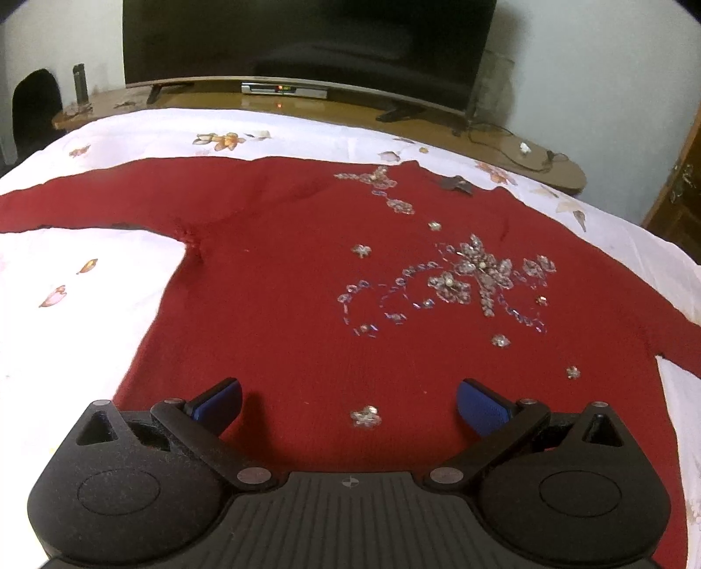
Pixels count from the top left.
does the camera sit more than 50 centimetres from the spot at pixel [545, 271]
no
How far apart, point to point, are the spot at pixel [94, 154] and the spot at pixel [237, 473]? Say it as you would aloud.
forty-nine centimetres
Quick one: depth of the spot at pixel [575, 280]? Say it as you would aloud.
twenty-eight centimetres
Depth reading at the spot at pixel [94, 154]? Say it as you would aloud.
thirty-one centimetres
Nearer to camera: the spot at pixel [247, 448], or the spot at pixel [292, 363]?
the spot at pixel [247, 448]
Which of the spot at pixel [237, 473] and the spot at pixel [587, 280] is the camera farther from?
the spot at pixel [587, 280]
